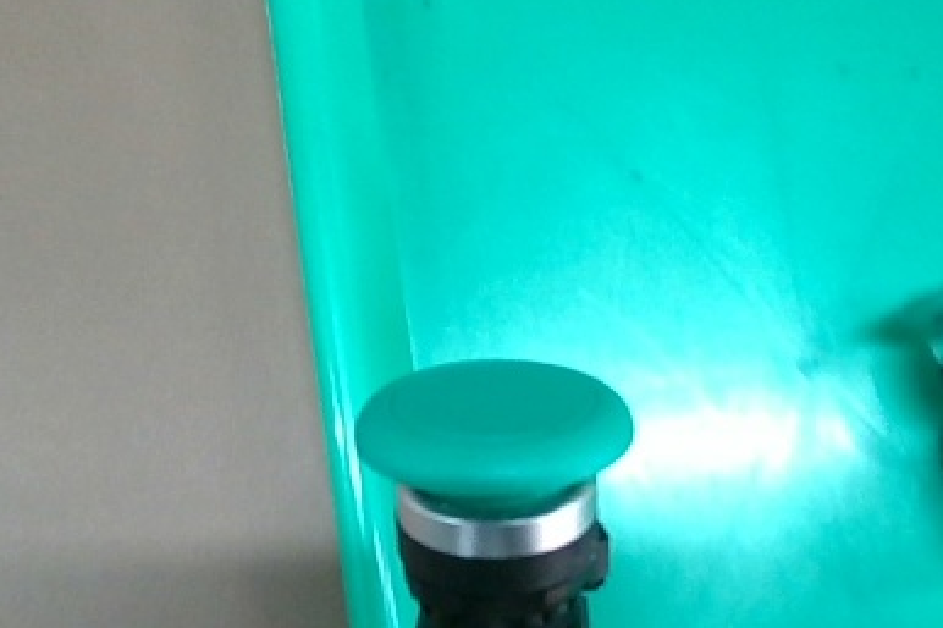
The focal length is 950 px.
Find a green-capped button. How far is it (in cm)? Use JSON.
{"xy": [494, 436], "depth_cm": 11.8}
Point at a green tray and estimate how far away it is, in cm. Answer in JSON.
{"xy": [646, 118], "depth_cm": 25.7}
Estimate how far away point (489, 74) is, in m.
0.26
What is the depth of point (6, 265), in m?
0.25
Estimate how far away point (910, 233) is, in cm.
25.8
